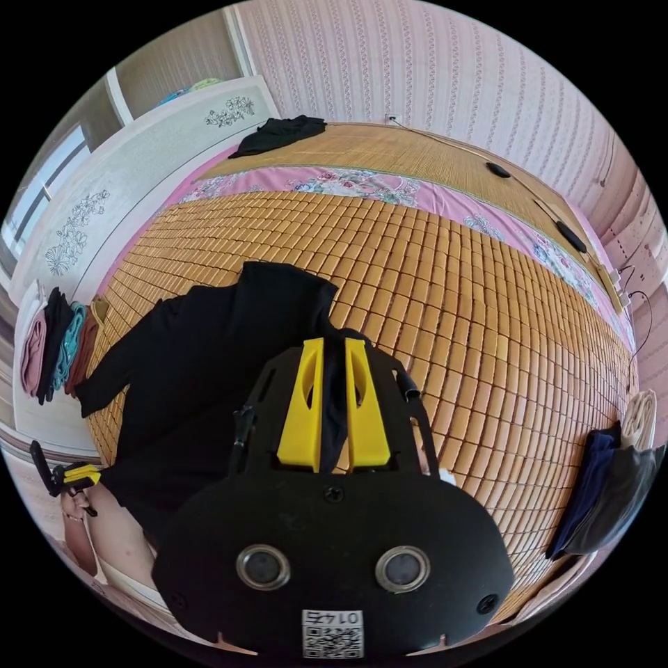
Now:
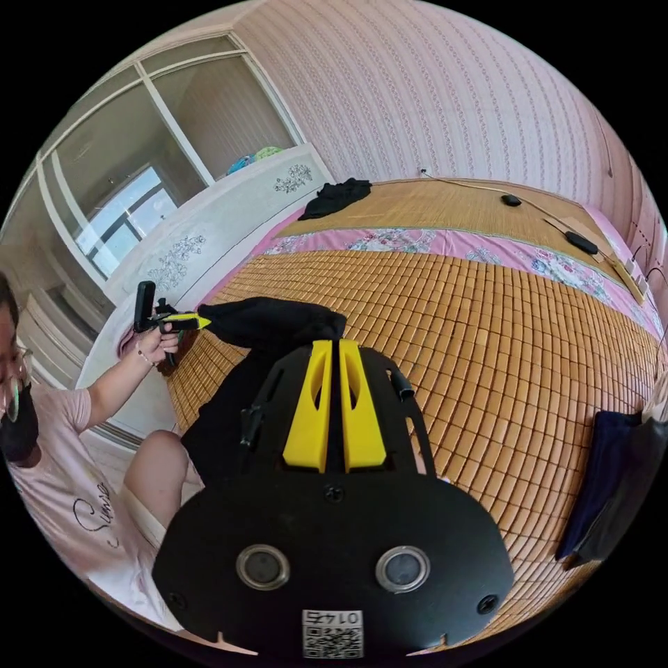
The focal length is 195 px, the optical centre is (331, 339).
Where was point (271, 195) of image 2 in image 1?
[198, 131]
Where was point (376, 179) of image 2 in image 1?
[332, 119]
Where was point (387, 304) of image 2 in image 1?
[366, 282]
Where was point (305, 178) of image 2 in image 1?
[246, 112]
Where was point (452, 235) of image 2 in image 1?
[442, 191]
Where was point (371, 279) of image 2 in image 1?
[334, 236]
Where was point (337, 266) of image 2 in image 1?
[279, 214]
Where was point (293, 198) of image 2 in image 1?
[226, 134]
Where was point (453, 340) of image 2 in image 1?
[471, 352]
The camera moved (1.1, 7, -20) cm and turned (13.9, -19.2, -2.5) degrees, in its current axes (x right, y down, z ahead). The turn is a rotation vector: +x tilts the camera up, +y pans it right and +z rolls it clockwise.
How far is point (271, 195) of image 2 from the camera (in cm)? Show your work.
Match in image 1: (198, 131)
Lens distortion: too large to triangulate
Estimated depth ~ 119.1 cm
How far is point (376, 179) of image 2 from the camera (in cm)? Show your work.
Match in image 1: (332, 119)
Lens distortion: too large to triangulate
Estimated depth ~ 129.6 cm
